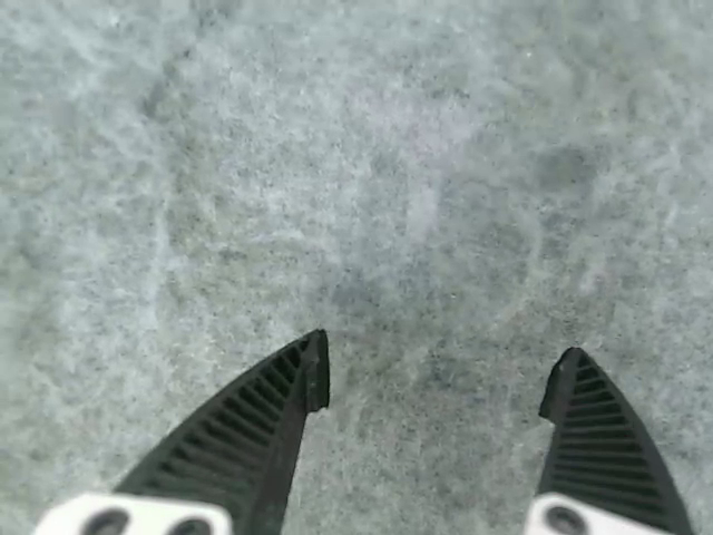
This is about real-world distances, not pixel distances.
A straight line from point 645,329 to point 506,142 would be 6.9 cm long.
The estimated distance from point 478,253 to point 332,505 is 8.3 cm.
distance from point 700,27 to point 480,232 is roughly 9.0 cm
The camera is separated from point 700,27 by 14.8 cm.
